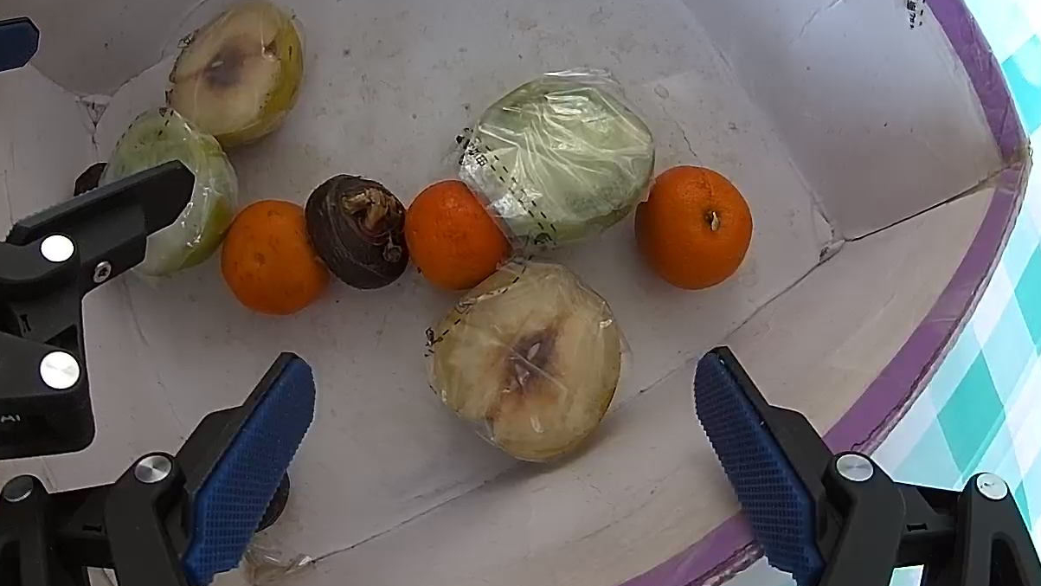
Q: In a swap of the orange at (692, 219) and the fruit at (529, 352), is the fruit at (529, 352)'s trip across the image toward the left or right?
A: Right.
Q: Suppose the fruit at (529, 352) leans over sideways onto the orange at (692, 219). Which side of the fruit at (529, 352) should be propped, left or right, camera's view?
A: Right.
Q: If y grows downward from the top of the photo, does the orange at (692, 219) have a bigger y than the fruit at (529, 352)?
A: No.
